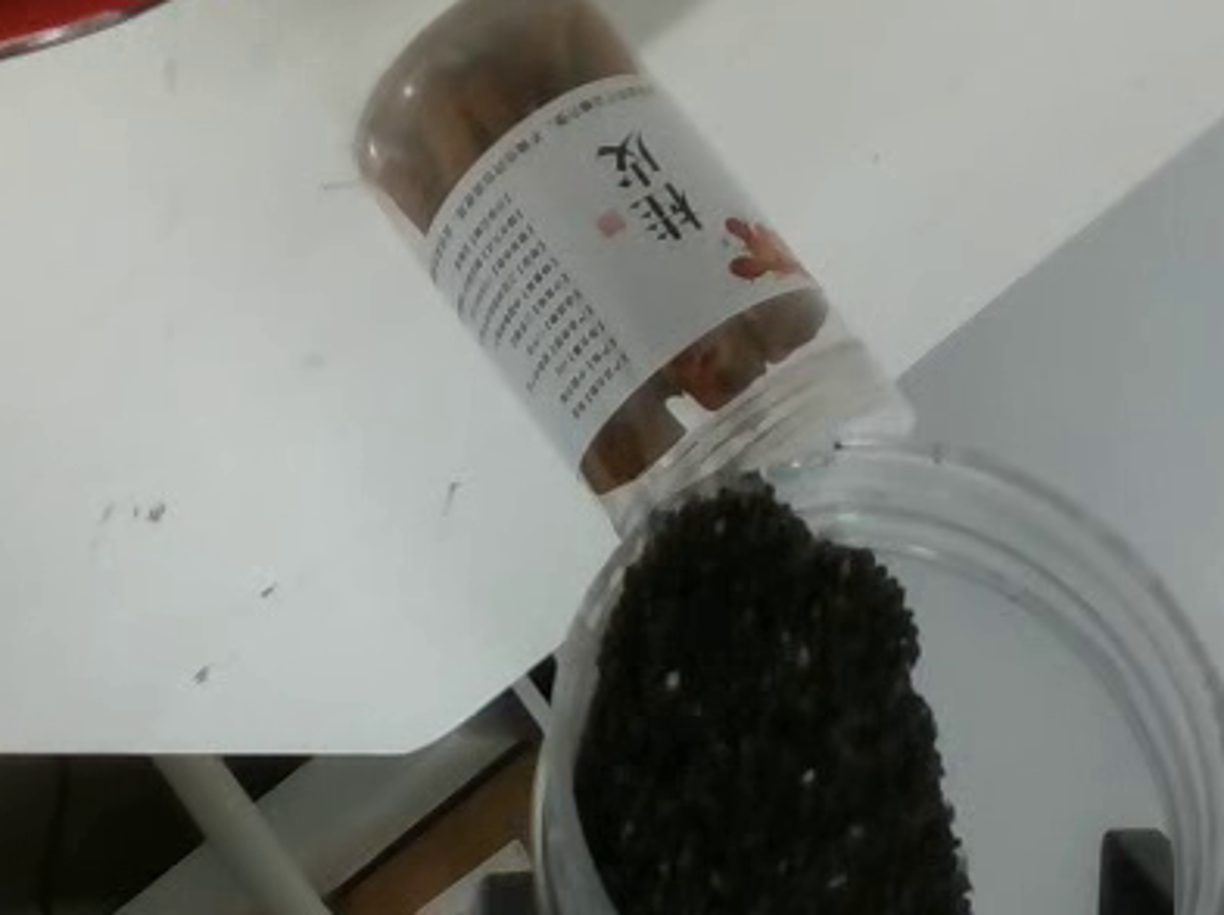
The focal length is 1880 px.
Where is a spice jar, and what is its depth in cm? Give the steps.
Pixel: (640, 303)
Endpoints: (494, 358), (730, 180)
Span in the image = √((730 − 494)² + (358 − 180)²) = 296 px
Actual span ≈ 5.9 cm
Depth = focal length × actual span / span in the image = 1880 × 5.9 / 296 = 37.5 cm
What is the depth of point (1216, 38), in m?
0.694
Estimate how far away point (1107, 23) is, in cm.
61.5
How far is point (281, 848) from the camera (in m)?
1.287
